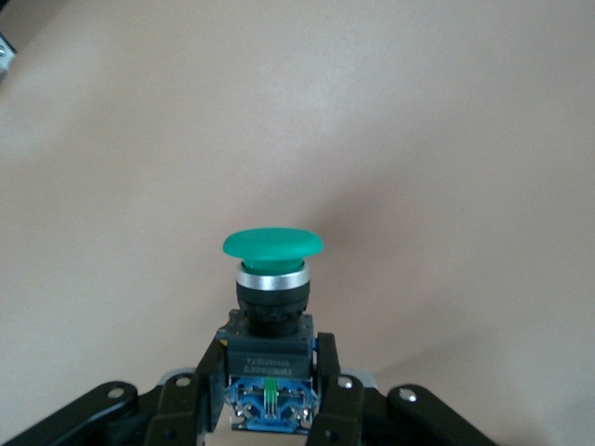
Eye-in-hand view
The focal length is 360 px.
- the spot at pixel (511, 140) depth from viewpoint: 39.9 cm
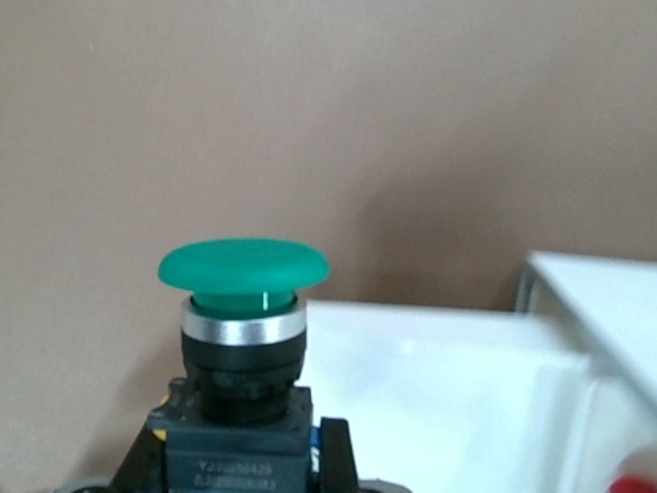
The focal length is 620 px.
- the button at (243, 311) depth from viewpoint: 14.1 cm
